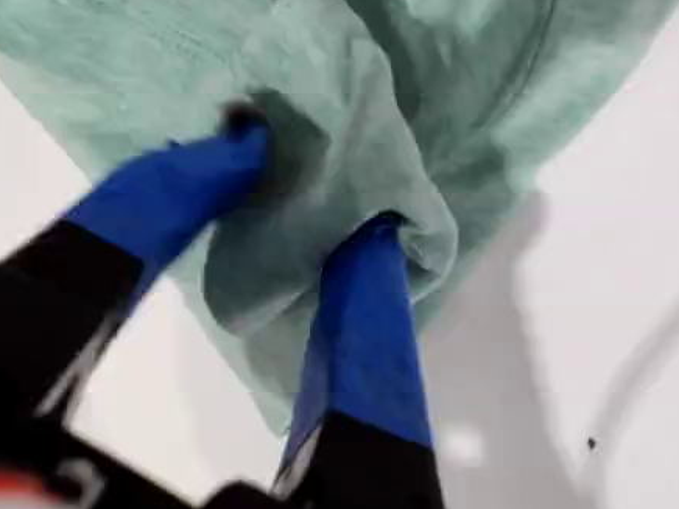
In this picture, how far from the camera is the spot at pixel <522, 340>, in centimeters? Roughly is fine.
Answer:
23 cm.
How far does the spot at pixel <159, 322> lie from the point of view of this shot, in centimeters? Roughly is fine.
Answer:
Estimated at 30 cm.
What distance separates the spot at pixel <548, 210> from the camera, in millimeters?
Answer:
221 mm.
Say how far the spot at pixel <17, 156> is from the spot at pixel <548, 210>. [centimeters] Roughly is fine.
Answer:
approx 21 cm
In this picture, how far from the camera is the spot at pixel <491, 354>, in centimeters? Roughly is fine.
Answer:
The spot at pixel <491, 354> sits about 24 cm away.
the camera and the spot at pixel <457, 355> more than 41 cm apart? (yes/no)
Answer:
No
